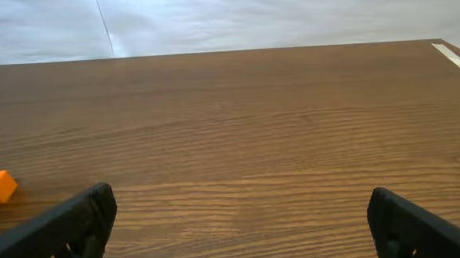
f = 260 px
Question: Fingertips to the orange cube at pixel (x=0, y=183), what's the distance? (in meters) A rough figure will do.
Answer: Around 0.34 m.

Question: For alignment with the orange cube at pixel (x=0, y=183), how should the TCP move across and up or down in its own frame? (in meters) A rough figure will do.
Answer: Left by 0.27 m, down by 0.13 m.

